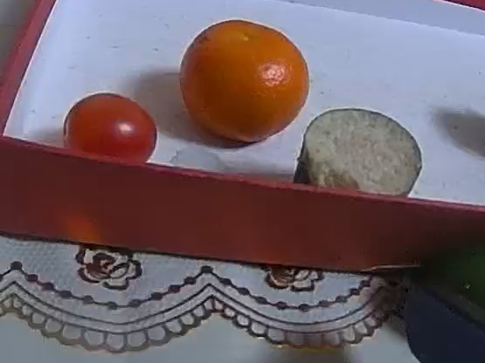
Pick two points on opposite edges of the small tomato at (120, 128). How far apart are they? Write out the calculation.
Actual size ≈ 2.7 cm
Edges: (65, 118), (157, 135)
Size in pixels = √((157 − 65)² + (135 − 118)²) = 94 px
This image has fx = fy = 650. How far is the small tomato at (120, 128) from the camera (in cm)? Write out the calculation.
Depth = focal length × actual size / size in pixels = 650 × 2.7 / 94 = 18.7 cm
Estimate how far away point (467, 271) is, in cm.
16.1
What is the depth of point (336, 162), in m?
0.174
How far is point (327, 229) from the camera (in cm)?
16.8
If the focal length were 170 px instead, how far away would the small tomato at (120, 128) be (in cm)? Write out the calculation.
Depth = focal length × actual size / size in pixels = 170 × 2.7 / 94 = 4.9 cm
